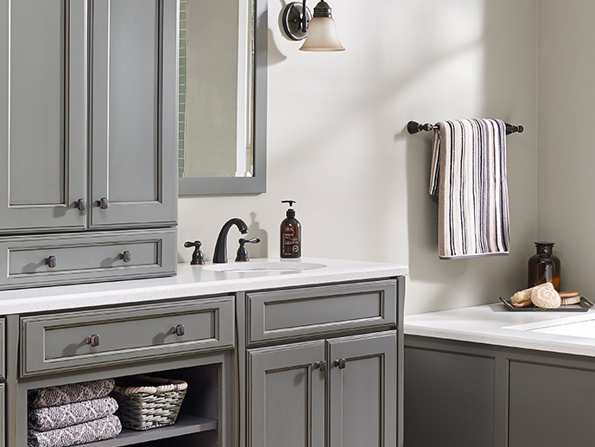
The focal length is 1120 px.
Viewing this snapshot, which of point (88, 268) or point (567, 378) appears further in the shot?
point (567, 378)

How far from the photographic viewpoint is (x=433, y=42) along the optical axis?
4.65m

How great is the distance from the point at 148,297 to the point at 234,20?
4.01 ft

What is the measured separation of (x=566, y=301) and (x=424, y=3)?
4.59 ft

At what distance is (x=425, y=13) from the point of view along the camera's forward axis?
4.62 metres

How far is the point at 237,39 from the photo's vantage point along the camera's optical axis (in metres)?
3.85

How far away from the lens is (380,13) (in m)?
4.42

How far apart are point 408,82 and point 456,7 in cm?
46

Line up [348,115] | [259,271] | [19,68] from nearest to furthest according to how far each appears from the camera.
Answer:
[19,68]
[259,271]
[348,115]

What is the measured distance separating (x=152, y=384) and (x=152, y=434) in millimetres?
178

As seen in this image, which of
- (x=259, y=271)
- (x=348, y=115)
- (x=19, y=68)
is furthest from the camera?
(x=348, y=115)

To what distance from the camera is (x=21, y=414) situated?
2814 mm

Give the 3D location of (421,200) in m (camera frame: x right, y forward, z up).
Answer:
(0.51, 4.61, 0.10)

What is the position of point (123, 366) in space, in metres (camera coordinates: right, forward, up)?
(-0.47, 3.02, -0.39)

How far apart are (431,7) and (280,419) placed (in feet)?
6.69

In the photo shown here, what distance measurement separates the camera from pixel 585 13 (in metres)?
4.98

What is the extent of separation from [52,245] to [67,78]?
0.46m

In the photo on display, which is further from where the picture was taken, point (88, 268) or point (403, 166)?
point (403, 166)

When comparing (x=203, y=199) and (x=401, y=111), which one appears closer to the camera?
(x=203, y=199)

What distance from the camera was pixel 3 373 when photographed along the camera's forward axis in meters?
2.76

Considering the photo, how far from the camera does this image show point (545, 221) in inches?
203

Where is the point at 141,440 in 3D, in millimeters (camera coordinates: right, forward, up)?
(-433, 3088, -600)

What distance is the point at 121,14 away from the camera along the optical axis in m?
3.14
